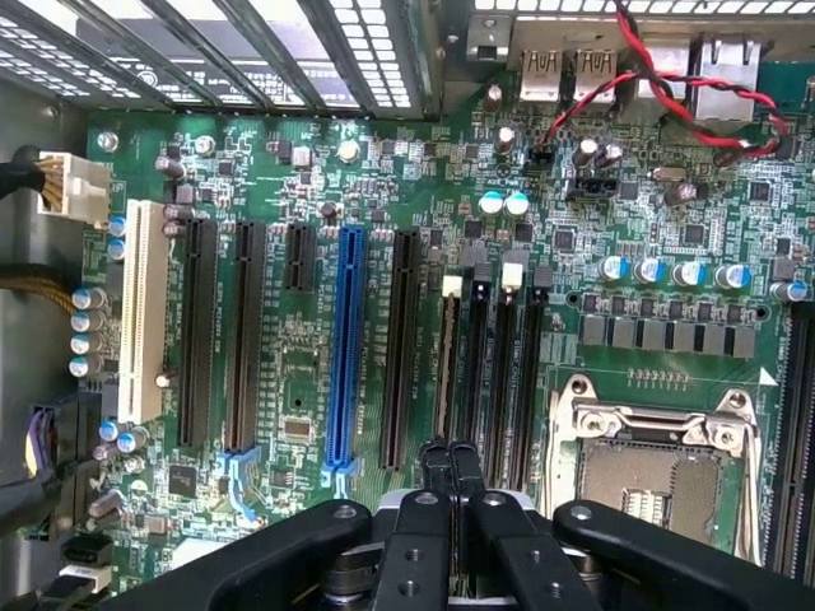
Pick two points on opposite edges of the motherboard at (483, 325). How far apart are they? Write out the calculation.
True size ≈ 26.6 cm
Opposite edges: (100, 342), (792, 312)
Size in pixels = √((792 - 100)² + (342 - 312)²) = 693 px
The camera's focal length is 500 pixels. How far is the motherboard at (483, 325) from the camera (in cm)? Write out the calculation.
Distance = focal length · true size / size in pixels = 500 · 26.6 / 693 = 19.2 cm
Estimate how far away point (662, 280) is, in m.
0.182
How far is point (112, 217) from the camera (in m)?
0.204
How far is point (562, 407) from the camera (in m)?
0.186
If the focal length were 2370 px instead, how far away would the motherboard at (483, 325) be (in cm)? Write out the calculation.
Distance = focal length · true size / size in pixels = 2370 · 26.6 / 693 = 91.0 cm
